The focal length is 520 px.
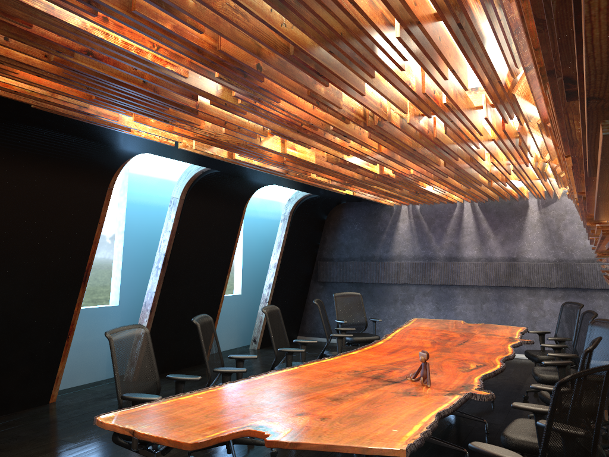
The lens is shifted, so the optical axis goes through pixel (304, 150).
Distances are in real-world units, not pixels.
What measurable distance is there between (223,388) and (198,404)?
1.48 ft

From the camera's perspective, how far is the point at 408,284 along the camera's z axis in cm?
1092

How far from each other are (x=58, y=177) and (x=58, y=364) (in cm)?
238

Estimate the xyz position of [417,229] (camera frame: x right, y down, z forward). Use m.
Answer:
(2.40, 1.68, 11.04)

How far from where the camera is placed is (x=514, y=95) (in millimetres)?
3653

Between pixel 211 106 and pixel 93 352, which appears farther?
pixel 93 352

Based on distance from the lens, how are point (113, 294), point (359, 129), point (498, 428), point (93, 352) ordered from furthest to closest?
1. point (113, 294)
2. point (93, 352)
3. point (498, 428)
4. point (359, 129)

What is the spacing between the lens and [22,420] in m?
5.73

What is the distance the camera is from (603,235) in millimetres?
2725

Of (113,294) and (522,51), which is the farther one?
(113,294)

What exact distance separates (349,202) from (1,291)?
24.8 ft

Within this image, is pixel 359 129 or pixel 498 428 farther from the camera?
pixel 498 428

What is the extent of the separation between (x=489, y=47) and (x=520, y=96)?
3.24ft

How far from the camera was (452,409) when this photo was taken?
3.36m

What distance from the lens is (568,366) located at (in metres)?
5.38

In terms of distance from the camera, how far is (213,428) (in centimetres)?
293

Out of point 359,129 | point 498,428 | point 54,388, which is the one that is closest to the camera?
point 359,129

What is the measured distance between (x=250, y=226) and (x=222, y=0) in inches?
367

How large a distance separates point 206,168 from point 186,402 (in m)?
4.55

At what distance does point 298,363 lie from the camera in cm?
607

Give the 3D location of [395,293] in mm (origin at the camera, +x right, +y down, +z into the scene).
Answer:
(1927, 3014, 11011)

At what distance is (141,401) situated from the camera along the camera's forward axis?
143 inches

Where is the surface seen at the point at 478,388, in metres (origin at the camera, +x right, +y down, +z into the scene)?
(1.29, 1.77, 3.87)
